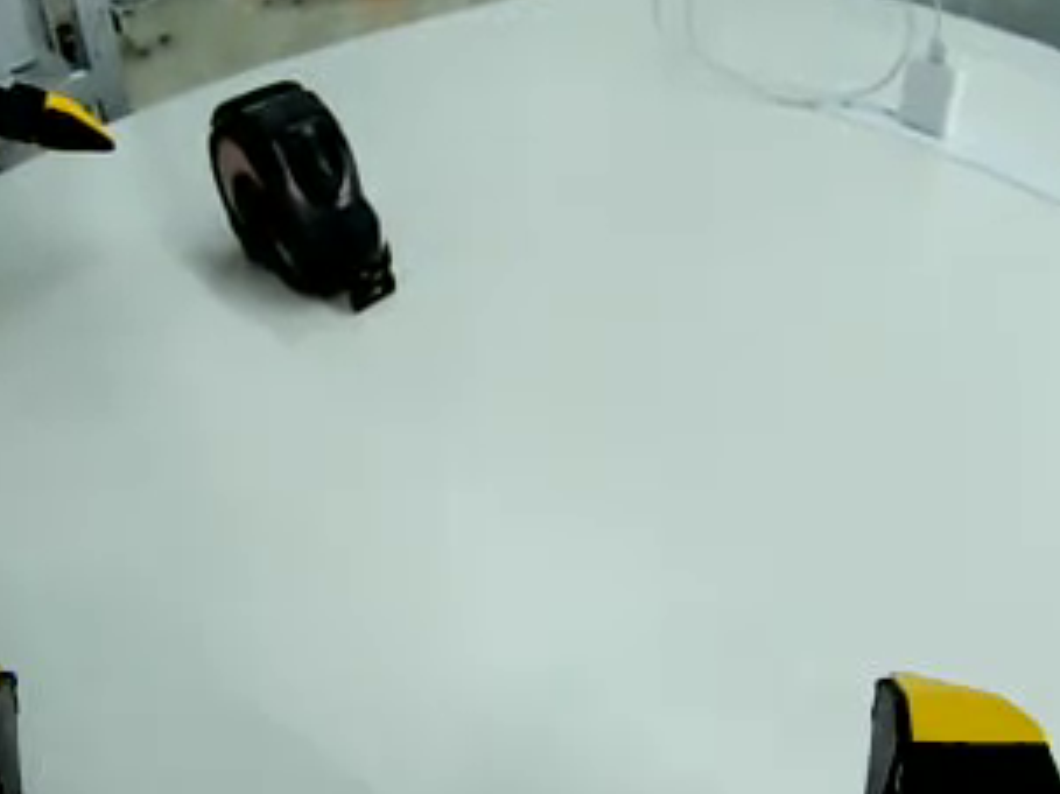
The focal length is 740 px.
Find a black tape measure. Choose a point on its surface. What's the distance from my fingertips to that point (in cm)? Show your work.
Where the fingertips would meet: pixel (471, 654), depth ≈ 12.5 cm
Black tape measure: pixel (285, 169), depth ≈ 30.3 cm
Ahead = object depth - fingertip depth = 30.3 - 12.5 = 17.8 cm
Right of the fingertips ≈ -7.3 cm
Down from the fingertips ≈ -12.4 cm
Distance = sqrt(ahead^2 + right^2 + down^2) = sqrt(17.8^2 + (-7.3)^2 + (-12.4)^2) = 22.9 cm
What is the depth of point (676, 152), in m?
0.41
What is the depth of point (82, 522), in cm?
23.2
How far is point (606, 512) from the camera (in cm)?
21.1
